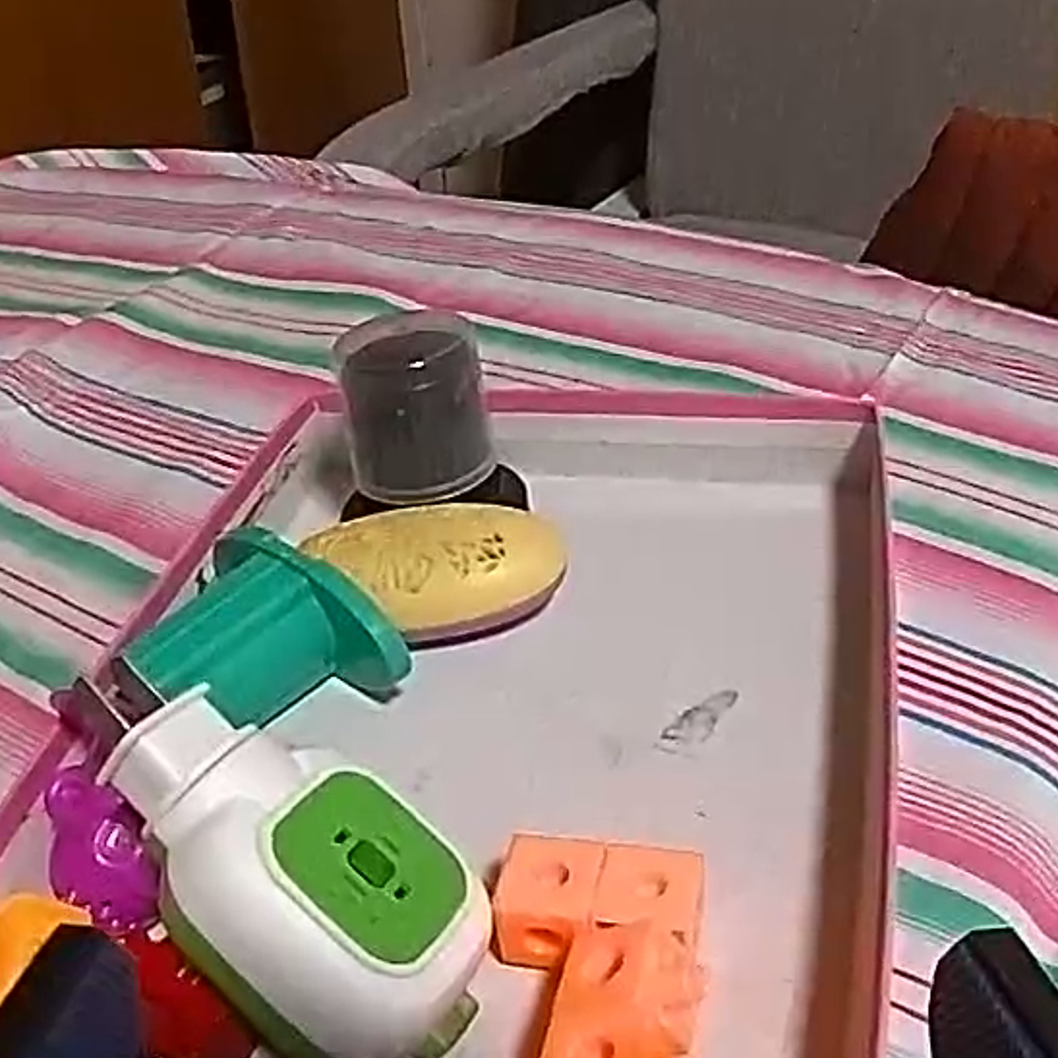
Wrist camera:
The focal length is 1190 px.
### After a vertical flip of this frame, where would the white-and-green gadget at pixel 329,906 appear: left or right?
left

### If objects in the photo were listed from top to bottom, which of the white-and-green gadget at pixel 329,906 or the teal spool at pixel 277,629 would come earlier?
the teal spool

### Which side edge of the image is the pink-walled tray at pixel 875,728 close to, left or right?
right

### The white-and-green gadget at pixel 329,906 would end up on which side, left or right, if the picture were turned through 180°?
right

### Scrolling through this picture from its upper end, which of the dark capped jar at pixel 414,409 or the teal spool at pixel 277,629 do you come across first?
the dark capped jar

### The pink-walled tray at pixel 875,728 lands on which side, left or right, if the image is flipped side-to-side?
left

